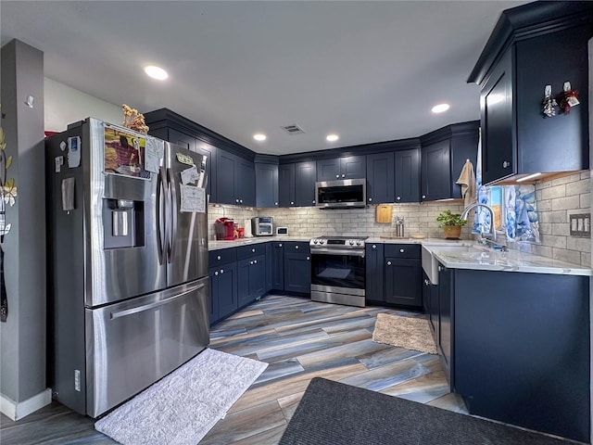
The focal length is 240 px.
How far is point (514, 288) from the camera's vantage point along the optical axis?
1431mm

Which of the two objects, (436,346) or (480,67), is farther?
(436,346)

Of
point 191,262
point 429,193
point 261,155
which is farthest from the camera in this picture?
point 261,155

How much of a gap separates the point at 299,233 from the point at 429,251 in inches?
99.5

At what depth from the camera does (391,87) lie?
214cm

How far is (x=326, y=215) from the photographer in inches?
171

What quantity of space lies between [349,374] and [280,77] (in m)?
2.44

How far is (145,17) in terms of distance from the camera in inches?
54.0

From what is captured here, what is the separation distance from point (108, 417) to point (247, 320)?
160 centimetres

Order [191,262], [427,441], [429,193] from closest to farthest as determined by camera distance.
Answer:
1. [427,441]
2. [191,262]
3. [429,193]

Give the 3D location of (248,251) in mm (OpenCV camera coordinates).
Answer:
(-664, 406, 3402)

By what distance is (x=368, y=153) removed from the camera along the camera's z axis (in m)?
3.80

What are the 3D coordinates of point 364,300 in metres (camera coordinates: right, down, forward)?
(0.97, 1.11, 3.48)

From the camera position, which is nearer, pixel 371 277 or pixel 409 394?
pixel 409 394

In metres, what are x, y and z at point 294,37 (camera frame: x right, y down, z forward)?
(-0.01, -1.17, 1.55)

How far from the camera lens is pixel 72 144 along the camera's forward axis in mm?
1522

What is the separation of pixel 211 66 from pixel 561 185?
2.52 metres

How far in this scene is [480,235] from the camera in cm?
278

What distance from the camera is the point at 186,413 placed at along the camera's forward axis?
1526 millimetres

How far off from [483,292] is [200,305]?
216cm

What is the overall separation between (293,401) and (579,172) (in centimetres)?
226

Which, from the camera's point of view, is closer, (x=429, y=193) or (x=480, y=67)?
(x=480, y=67)

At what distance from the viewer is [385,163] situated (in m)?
3.71
